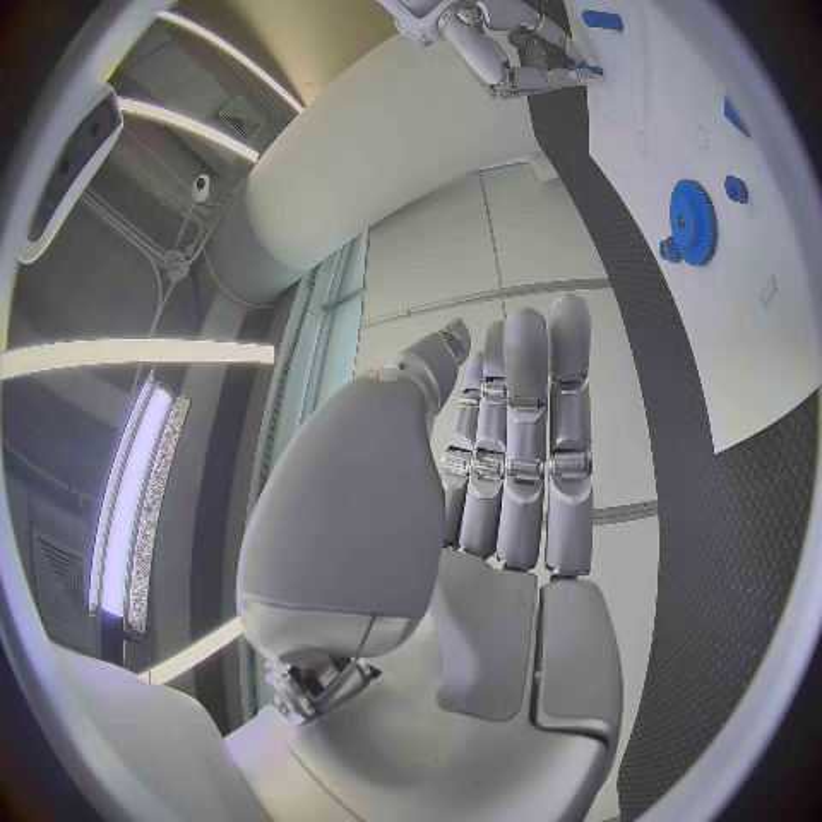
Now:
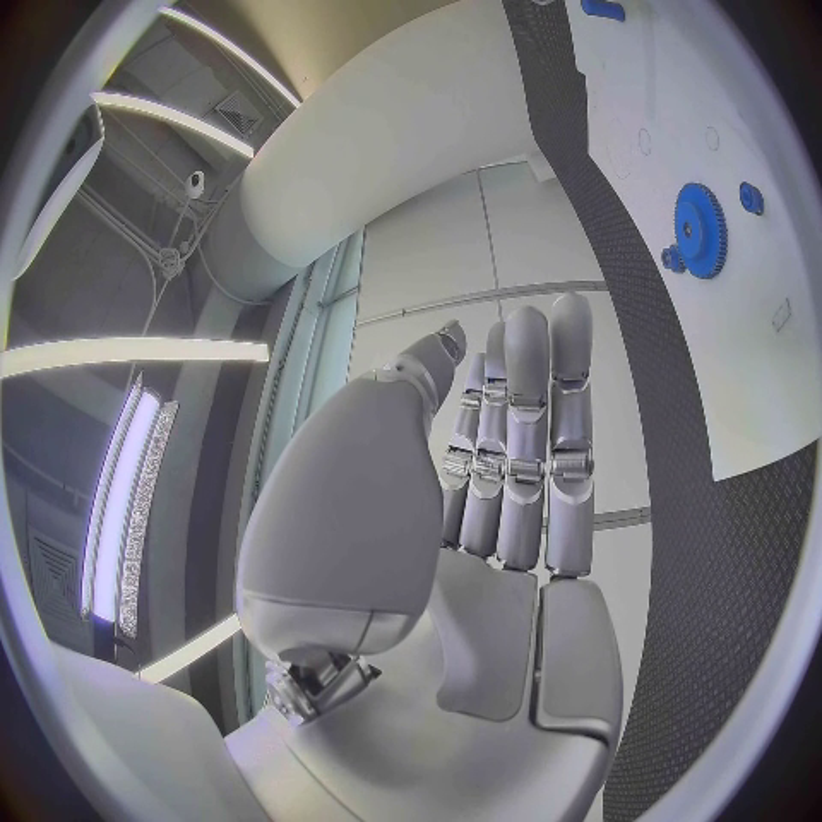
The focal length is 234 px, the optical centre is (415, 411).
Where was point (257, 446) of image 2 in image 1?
[263, 447]
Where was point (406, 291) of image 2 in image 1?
[411, 292]
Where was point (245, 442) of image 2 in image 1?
[251, 443]
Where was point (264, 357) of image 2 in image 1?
[269, 358]
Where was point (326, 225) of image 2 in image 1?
[330, 227]
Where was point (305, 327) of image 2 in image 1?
[310, 329]
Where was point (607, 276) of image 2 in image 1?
[608, 270]
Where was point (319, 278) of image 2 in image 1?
[323, 281]
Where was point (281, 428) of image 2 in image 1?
[287, 430]
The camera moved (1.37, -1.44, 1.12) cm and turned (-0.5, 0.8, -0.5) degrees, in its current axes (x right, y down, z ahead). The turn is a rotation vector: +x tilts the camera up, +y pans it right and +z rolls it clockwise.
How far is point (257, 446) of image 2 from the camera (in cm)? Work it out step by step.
Match in image 1: (263, 447)
Lens distortion: too large to triangulate
Estimated depth ≈ 135.6 cm
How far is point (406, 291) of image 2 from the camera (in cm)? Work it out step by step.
Match in image 1: (411, 292)
Lens distortion: too large to triangulate
Estimated depth ≈ 123.5 cm
